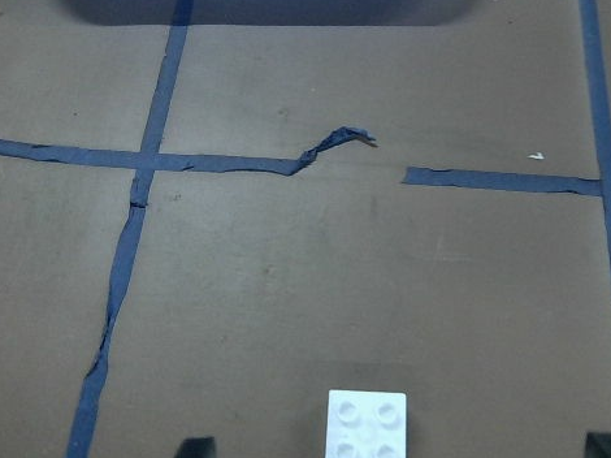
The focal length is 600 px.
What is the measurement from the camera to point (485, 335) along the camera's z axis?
268 millimetres

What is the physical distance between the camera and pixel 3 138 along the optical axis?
0.338m

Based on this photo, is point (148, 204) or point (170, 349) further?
point (148, 204)

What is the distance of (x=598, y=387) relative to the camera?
25.3 cm

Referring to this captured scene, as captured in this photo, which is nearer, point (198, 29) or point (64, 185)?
point (64, 185)

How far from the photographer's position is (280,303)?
28.4 centimetres

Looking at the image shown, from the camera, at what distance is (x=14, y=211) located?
318mm

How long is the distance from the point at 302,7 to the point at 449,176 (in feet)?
0.457

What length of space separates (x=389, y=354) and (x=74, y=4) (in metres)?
0.279

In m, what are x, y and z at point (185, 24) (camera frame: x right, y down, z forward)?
(-0.070, -0.120, 0.358)

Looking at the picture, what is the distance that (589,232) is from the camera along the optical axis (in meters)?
0.283

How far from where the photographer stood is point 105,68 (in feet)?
1.150

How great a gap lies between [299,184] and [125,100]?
11.1 cm

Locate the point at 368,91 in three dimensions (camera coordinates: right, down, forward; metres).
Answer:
(0.035, -0.075, 0.329)

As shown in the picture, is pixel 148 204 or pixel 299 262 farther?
pixel 148 204

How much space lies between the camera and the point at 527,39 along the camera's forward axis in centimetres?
33.3

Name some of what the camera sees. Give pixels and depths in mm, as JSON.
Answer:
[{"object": "loose white block", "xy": [367, 432], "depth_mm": 237}]

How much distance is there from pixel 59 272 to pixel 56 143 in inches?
2.93
